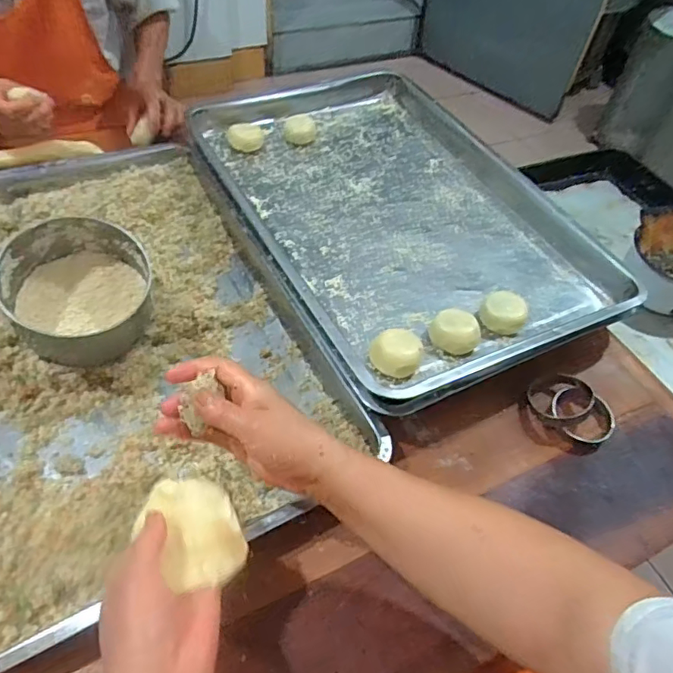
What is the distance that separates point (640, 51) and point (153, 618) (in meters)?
2.320

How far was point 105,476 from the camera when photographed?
20.05 inches

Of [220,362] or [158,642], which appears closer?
[158,642]

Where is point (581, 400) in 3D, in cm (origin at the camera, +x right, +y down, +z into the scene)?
(27.2, 7.1, 59.7)

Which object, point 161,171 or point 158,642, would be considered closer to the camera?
point 158,642

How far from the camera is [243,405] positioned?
16.88 inches

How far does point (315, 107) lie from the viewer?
899mm

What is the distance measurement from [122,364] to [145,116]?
45.7 cm

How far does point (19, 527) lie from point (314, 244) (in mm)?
441

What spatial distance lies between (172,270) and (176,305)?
0.086m

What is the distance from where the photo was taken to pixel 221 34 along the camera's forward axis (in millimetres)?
2012

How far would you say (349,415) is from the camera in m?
0.560

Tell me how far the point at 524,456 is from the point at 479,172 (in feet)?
1.460

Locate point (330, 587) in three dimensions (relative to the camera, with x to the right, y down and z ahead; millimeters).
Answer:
(-5, 219, 470)

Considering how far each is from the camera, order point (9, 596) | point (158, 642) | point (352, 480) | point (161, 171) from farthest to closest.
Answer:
1. point (161, 171)
2. point (9, 596)
3. point (352, 480)
4. point (158, 642)

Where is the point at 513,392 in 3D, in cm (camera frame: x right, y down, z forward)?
(19.7, 6.2, 60.0)

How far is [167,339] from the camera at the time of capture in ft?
1.985

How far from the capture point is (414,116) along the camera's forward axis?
89.7 cm

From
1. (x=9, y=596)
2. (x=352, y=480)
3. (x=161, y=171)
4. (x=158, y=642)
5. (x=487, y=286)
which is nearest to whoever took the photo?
(x=158, y=642)

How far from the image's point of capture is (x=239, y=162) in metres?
0.795

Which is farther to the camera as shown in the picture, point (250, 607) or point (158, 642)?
point (250, 607)

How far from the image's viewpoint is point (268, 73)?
7.544 ft

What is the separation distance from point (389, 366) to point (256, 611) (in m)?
0.257
